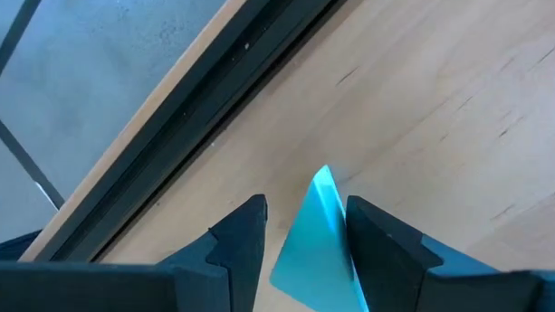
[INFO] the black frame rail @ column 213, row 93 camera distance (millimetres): 108
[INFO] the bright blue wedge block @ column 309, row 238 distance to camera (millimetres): 99
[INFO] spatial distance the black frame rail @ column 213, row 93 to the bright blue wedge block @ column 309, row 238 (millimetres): 62
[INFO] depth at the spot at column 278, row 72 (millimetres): 105
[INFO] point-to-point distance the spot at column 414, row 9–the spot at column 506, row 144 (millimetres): 51
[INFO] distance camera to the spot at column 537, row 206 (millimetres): 92
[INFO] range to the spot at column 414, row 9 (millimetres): 91
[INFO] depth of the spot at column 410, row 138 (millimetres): 98
